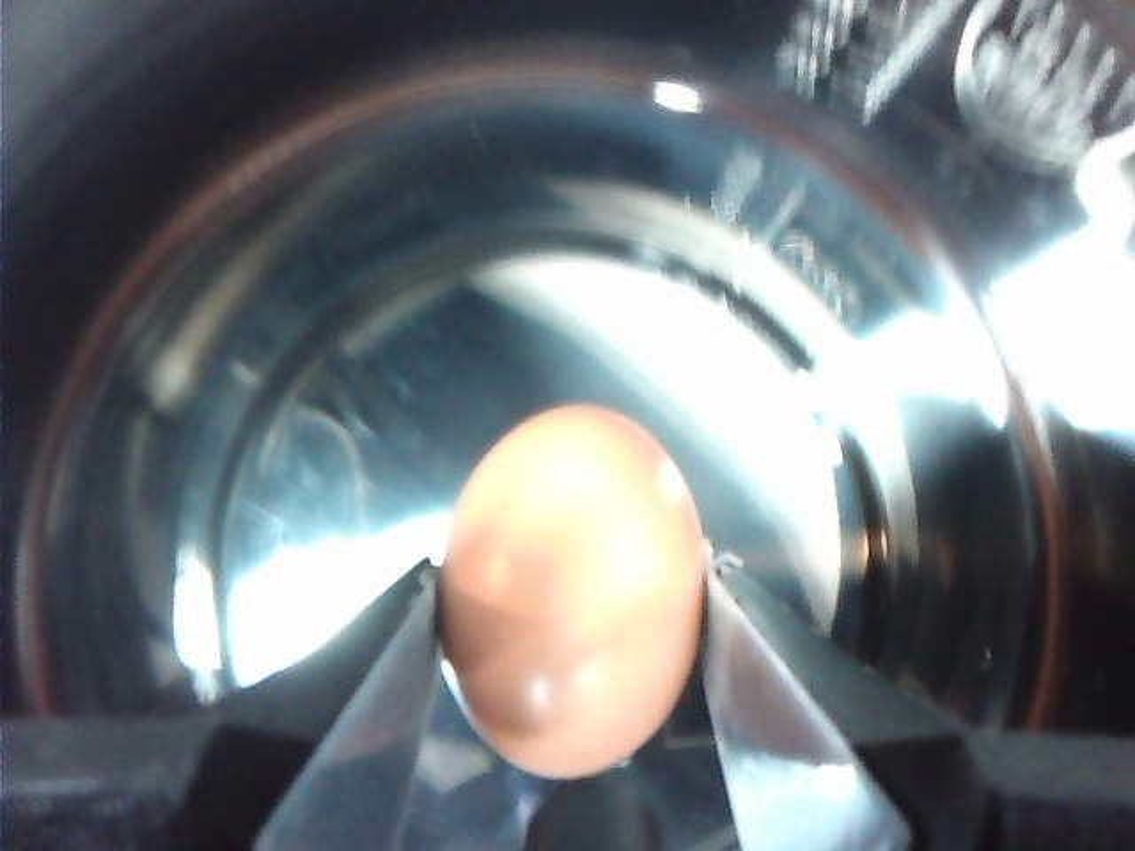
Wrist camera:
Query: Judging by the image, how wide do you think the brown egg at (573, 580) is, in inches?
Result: 1.5 in
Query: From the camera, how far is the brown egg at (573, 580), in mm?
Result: 109 mm
